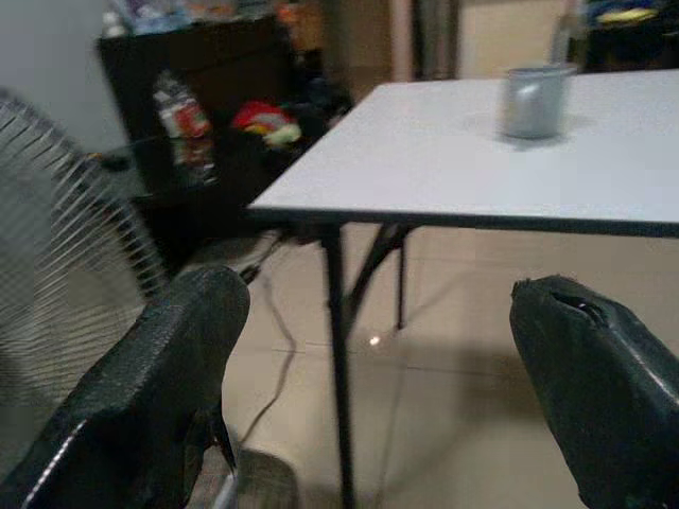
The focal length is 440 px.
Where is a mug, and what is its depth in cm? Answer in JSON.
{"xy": [534, 89], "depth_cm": 49.2}
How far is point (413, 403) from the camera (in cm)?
95.2
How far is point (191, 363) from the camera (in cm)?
7.2
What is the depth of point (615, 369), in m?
0.07
